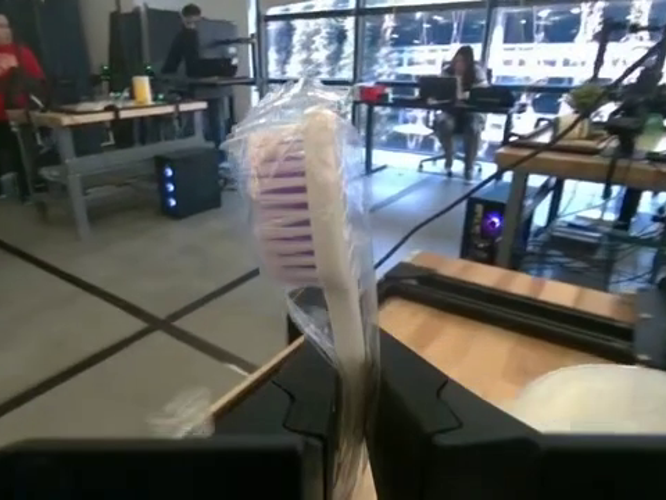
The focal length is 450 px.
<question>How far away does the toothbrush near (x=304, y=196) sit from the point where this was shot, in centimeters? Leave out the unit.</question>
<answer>7.7</answer>
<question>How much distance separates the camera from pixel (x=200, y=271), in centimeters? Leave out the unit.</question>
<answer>275.1</answer>
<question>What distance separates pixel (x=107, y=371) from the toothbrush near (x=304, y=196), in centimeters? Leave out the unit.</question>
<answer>212.9</answer>
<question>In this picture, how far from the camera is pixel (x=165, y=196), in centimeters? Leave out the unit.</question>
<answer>349.1</answer>
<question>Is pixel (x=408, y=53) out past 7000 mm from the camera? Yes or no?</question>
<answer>no</answer>
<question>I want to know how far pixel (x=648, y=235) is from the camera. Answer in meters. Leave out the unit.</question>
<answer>2.594</answer>
